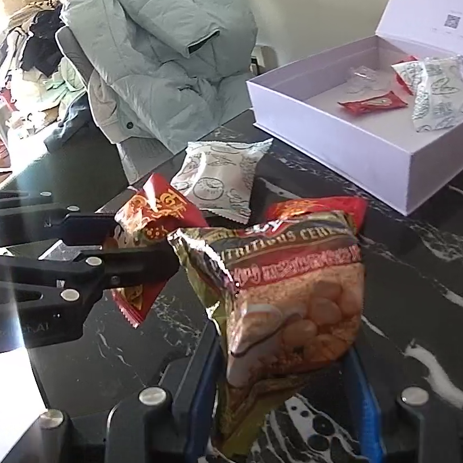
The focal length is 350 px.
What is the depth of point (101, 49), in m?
0.635
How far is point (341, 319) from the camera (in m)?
0.097
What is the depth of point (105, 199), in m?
1.012
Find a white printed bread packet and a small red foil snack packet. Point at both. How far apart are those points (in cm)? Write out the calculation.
White printed bread packet: pixel (216, 175), depth ~ 28.0 cm
Small red foil snack packet: pixel (390, 100), depth ~ 37.8 cm
Gap across the image ~ 21.4 cm
Depth gap = 37.8 - 28.0 = 9.8 cm
Total distance = sqrt(gap across the image**2 + depth gap**2) = sqrt(21.4**2 + 9.8**2) = 23.5 cm
